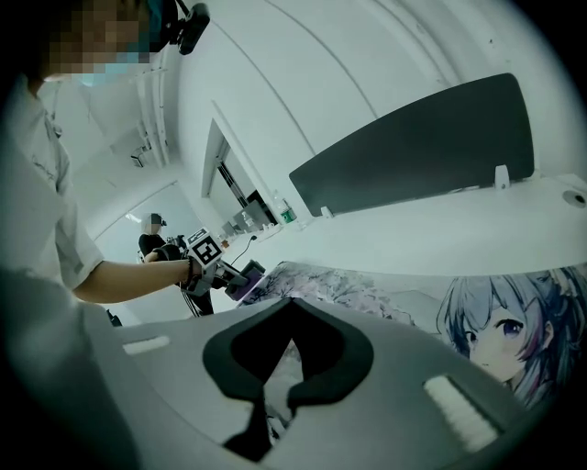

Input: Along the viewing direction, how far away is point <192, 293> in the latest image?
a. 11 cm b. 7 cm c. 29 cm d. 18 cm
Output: c
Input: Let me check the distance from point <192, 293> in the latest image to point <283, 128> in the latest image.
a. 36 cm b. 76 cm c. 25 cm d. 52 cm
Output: b
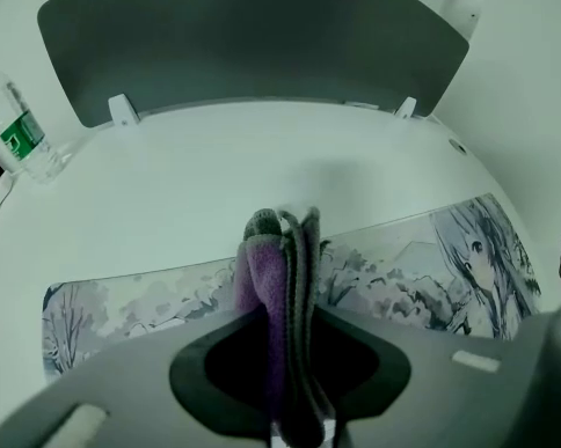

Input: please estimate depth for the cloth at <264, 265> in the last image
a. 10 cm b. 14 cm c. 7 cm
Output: a
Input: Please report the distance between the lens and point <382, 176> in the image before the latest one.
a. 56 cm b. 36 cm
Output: b
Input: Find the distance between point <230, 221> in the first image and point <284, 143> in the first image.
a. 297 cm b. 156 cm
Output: b
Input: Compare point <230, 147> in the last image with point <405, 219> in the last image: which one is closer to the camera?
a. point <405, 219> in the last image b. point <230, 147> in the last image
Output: a
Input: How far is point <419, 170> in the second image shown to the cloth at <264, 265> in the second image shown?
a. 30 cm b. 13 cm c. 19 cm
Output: a
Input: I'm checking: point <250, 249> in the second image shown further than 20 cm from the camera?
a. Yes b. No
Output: b
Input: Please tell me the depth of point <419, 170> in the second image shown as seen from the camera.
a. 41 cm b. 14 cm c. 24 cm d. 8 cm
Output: c
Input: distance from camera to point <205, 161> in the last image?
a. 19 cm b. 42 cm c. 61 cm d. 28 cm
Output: a
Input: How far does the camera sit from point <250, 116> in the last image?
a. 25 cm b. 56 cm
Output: a
